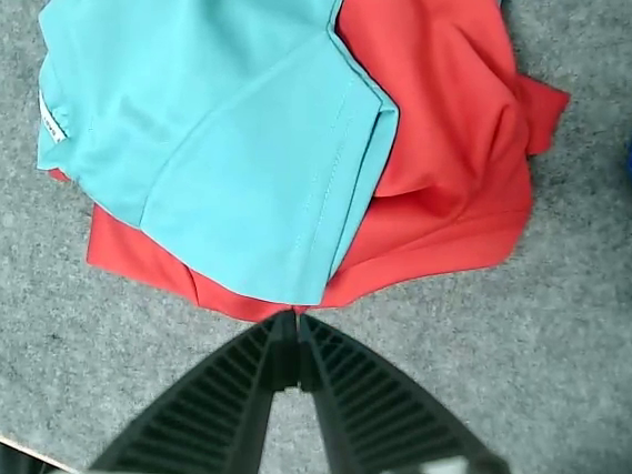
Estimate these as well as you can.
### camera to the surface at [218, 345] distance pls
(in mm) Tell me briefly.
296 millimeters, roughly.

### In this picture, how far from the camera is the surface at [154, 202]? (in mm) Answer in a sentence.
Its depth is about 239 millimeters.

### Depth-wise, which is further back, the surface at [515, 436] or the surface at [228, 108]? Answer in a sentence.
The farther one is the surface at [515, 436].

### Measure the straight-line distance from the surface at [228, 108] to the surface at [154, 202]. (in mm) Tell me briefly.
Around 60 millimeters, point to point.

